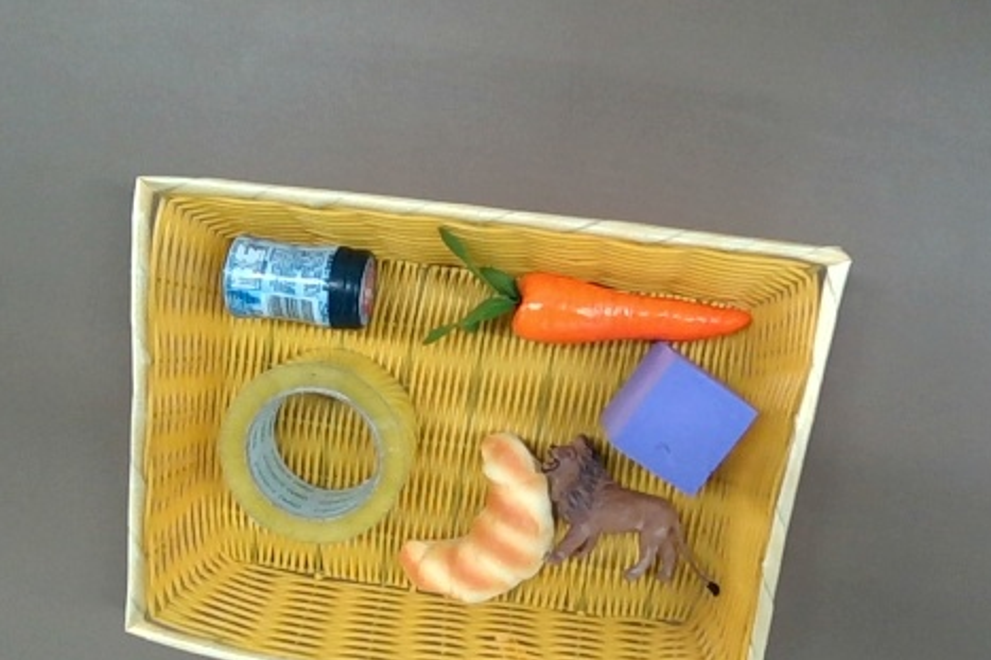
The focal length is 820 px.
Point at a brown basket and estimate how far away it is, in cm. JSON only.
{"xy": [580, 639], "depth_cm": 53.4}
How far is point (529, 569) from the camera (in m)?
0.518
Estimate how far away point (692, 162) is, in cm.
49.4
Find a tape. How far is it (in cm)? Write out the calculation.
Location: (287, 506)
Endpoints: (219, 446), (414, 446)
Size in the image = 414 - 219 = 195 px
Real size ≈ 11.5 cm
Depth = focal length · real size / size in the image = 820 · 11.5 / 195 = 48.4 cm
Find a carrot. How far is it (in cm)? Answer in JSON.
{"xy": [561, 310], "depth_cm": 48.0}
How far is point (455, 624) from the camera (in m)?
0.529
